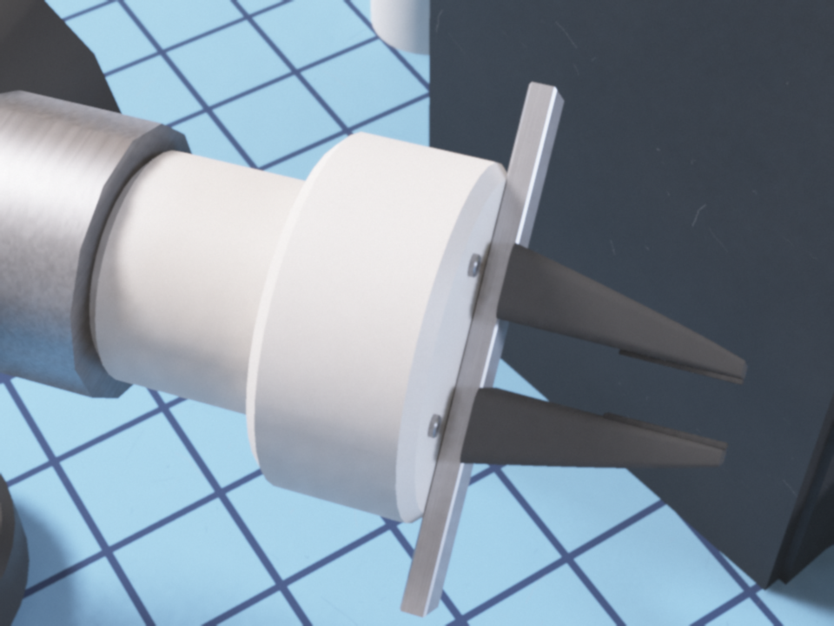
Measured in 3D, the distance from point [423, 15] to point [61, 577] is 12.9 inches.
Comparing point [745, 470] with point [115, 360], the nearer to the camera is point [115, 360].
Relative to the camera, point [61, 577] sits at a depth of 23.5 inches.
